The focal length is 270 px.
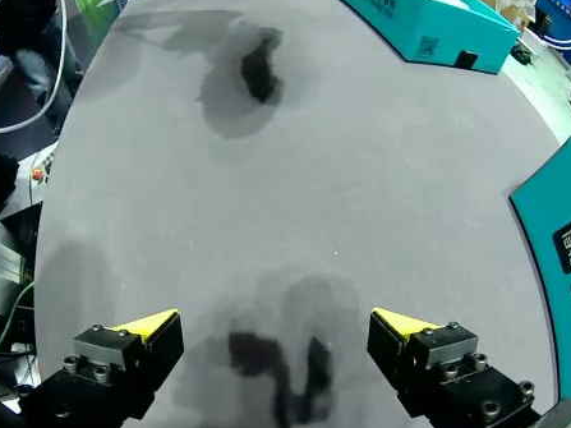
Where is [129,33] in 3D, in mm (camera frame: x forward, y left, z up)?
(467, 372, 440)

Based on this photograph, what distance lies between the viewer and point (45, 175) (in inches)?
21.08

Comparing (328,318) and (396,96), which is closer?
(328,318)

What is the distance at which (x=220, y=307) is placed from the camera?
22.5 cm

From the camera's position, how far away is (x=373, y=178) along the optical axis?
289 mm

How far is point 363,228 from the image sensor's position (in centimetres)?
26.2

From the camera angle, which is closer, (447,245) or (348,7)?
(447,245)

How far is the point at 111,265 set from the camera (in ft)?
0.78

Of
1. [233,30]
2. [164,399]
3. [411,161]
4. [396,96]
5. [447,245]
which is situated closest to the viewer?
[164,399]

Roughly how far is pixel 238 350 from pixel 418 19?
0.54m

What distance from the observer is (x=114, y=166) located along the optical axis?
290 millimetres

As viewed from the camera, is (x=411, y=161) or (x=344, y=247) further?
(x=411, y=161)

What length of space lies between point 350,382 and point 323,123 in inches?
11.32

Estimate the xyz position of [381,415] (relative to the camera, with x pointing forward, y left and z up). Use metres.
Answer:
(0.182, -0.088, -0.180)

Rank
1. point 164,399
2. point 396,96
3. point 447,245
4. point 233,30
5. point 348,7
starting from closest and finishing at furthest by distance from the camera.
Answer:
1. point 164,399
2. point 447,245
3. point 396,96
4. point 233,30
5. point 348,7

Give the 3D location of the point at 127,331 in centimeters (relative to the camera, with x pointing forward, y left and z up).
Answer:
(7.2, 5.2, -3.9)

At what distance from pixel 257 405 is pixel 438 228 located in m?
0.25

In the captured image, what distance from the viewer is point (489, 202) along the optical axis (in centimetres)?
28.1

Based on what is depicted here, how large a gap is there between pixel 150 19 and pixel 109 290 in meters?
0.66

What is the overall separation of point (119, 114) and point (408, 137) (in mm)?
413

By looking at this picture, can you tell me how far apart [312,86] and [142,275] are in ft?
1.07

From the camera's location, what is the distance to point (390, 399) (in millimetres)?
189

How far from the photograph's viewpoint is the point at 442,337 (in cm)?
6.6
